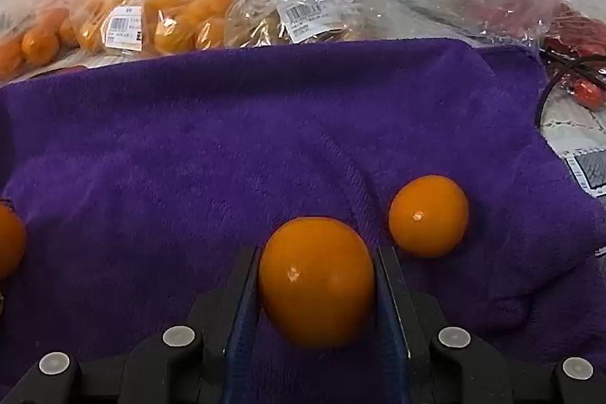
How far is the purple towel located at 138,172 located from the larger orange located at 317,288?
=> approx. 152 mm
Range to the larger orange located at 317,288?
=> approx. 98 mm
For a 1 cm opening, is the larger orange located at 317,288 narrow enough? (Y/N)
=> N
